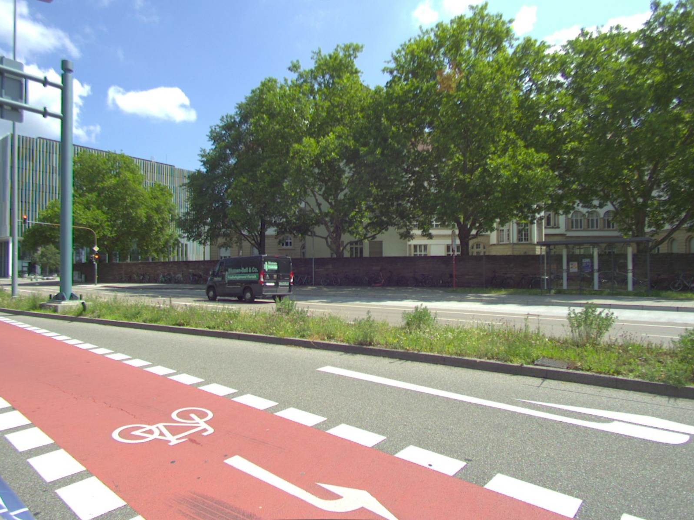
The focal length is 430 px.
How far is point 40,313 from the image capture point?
489 inches

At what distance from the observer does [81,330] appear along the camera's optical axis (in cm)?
962

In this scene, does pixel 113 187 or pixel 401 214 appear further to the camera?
pixel 113 187

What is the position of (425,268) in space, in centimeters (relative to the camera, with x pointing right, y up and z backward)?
(568, -63, -3163)

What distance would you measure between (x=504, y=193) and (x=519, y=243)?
35.0m

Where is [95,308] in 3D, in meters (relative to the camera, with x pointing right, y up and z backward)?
(-7.10, -1.32, -11.92)

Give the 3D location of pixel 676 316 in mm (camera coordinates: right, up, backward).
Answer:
(10579, -1761, -14431)

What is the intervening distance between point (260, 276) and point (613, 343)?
589 inches

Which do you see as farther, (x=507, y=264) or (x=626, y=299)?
(x=507, y=264)

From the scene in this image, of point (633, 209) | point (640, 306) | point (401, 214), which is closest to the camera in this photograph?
point (640, 306)

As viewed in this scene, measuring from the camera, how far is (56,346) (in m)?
7.60

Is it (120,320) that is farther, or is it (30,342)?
(120,320)

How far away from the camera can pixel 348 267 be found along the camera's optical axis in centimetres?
3400

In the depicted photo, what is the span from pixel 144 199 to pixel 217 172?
15574mm

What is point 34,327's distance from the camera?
1020 cm

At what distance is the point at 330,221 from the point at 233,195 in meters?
12.3

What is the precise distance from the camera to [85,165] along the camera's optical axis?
52074 mm

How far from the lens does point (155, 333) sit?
358 inches

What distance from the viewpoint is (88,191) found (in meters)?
50.6

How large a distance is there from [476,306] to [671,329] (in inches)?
325

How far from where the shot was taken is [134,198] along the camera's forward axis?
48474 mm

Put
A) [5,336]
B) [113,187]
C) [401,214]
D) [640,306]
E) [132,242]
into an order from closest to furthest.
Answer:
1. [5,336]
2. [640,306]
3. [401,214]
4. [113,187]
5. [132,242]

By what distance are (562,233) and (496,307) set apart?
155 ft
